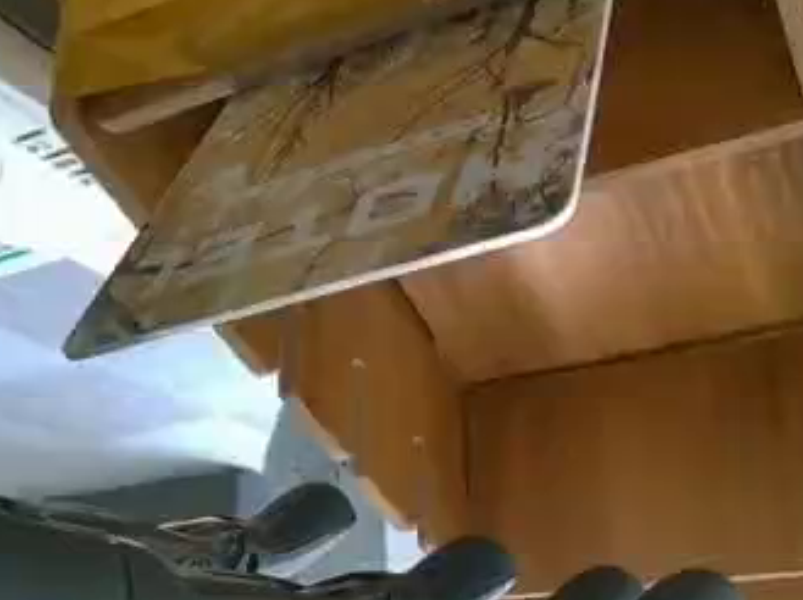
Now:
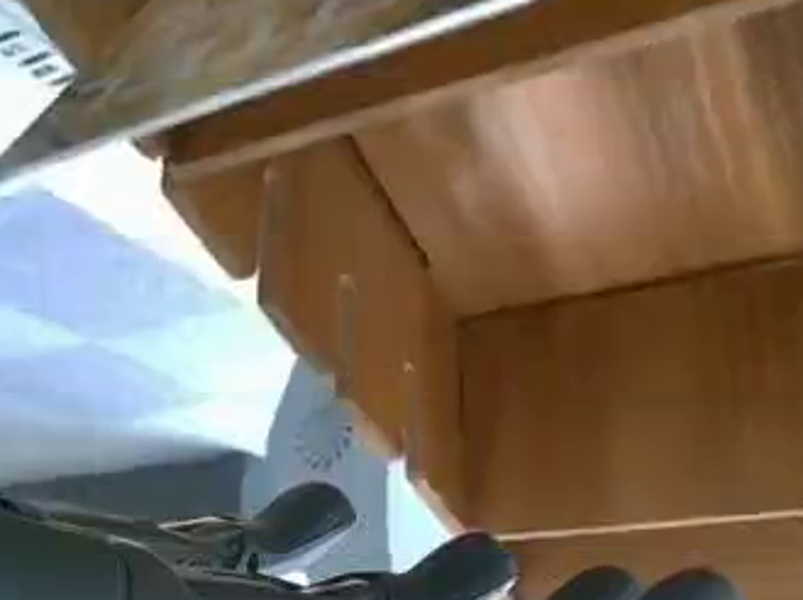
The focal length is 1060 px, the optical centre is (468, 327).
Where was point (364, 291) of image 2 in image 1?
[376, 371]
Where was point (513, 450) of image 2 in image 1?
[518, 513]
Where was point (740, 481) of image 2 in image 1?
[733, 545]
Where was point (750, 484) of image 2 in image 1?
[742, 547]
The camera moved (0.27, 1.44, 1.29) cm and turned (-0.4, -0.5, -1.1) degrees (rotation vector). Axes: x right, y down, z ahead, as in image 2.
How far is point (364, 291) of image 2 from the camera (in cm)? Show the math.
Match in image 1: (376, 371)
Lens distortion: small
Corrected for the turn = (376, 371) rotated by (0.4, 0.5, 1.1) degrees = (385, 362)
Disparity in y = 362 - 291 = 71 px
Pixels from centre = 362 - 327 = 35 px
Depth = (focal length * move down - pixels from centre * move ahead) / disparity = (1060 * 1.44 - 35 * 1.29) / 71 = (1526.4 - 45.15) / 71 = 1481.25 / 71 = 20.9 cm
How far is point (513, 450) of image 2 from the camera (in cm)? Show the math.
Match in image 1: (518, 513)
Lens distortion: small
Corrected for the turn = (518, 513) rotated by (0.4, 0.5, 1.1) degrees = (524, 506)
Disparity in y = 506 - 450 = 56 px
Pixels from centre = 506 - 327 = 179 px
Depth = (focal length * move down - pixels from centre * move ahead) / disparity = (1060 * 1.44 - 179 * 1.29) / 56 = (1526.4 - 230.91) / 56 = 1295.49 / 56 = 23.1 cm
